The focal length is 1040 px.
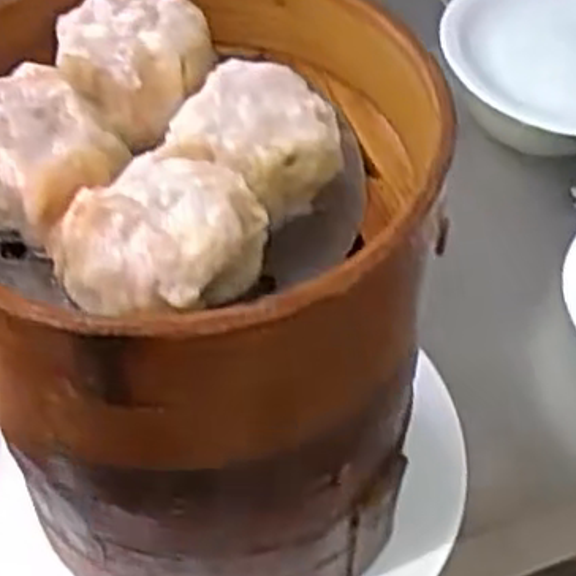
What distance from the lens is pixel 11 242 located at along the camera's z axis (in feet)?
0.927

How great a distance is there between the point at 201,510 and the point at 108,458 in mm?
46

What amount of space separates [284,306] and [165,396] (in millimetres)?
39

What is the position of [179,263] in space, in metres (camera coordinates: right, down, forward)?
(-0.025, -0.006, 0.244)

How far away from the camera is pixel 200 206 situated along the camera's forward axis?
250 millimetres

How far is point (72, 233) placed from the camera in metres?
0.254

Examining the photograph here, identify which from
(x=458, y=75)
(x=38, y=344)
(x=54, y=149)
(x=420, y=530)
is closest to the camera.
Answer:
(x=38, y=344)

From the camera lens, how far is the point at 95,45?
0.290 m

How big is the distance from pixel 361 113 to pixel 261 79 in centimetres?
5.1

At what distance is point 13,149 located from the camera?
26.7 cm

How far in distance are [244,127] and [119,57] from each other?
0.045 m

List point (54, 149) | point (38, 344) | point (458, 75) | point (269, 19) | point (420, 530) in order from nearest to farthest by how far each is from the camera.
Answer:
point (38, 344) < point (54, 149) < point (269, 19) < point (420, 530) < point (458, 75)

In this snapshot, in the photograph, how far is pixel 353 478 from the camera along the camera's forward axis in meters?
0.315

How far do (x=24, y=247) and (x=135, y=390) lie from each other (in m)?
0.062

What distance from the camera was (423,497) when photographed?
15.34 inches

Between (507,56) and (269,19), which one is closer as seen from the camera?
(269,19)

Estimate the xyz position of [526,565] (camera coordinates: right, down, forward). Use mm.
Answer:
(138, 161, 597)

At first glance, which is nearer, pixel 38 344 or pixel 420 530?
pixel 38 344

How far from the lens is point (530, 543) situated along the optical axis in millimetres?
607

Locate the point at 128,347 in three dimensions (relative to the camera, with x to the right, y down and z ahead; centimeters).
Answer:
(-3.6, 1.3, 23.3)

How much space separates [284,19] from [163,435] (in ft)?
0.450

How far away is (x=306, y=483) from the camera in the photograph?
0.999 feet

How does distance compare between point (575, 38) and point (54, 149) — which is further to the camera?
point (575, 38)
